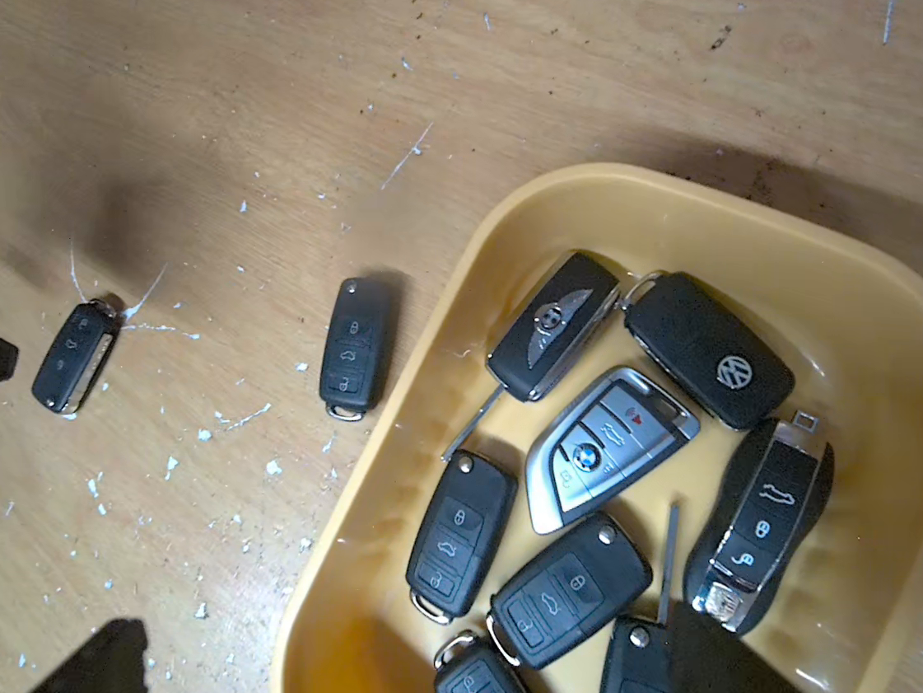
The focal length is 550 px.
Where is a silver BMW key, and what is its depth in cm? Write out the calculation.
Location: (622, 428)
Edges: (528, 497), (667, 392)
Apparent span = √((667 − 528)² + (497 − 392)²) = 174 px
Physical span ≈ 7.1 cm
Depth = focal length × physical span ÷ apparent span = 550 × 7.1 ÷ 174 = 22.4 cm
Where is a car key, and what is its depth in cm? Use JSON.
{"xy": [589, 575], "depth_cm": 22.2}
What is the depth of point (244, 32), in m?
0.383
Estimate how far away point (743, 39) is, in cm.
26.8
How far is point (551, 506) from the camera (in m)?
0.237
